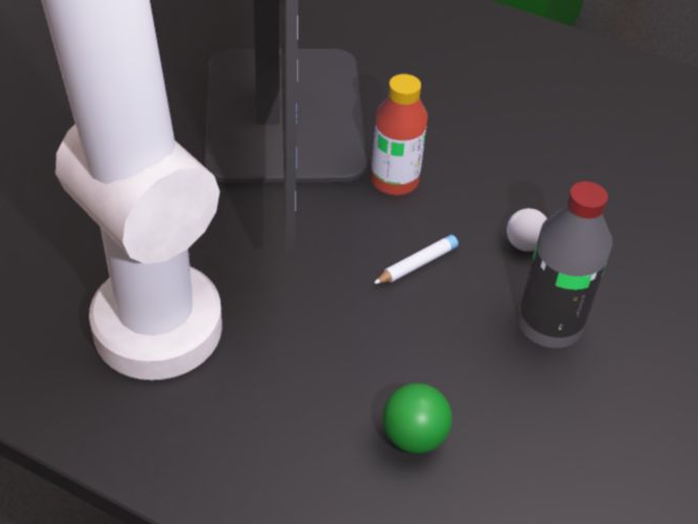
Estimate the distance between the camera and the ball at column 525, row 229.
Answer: 100 cm from the camera.
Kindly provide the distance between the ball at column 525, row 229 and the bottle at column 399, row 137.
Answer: I get 15 cm.
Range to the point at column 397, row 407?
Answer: Around 83 cm.
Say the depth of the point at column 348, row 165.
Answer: Around 108 cm.
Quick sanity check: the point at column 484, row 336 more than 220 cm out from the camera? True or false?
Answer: false
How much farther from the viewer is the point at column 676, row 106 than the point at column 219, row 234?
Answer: Around 17 cm deeper.
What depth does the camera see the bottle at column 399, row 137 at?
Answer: Somewhere near 101 cm.
